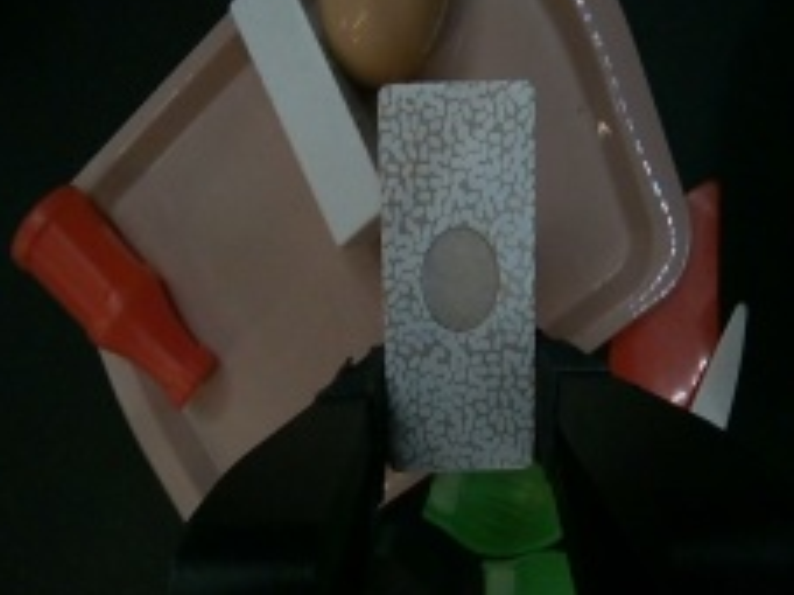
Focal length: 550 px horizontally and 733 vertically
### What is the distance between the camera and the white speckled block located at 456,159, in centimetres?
~12.0 centimetres

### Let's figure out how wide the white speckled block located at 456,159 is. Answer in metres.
~0.033 metres

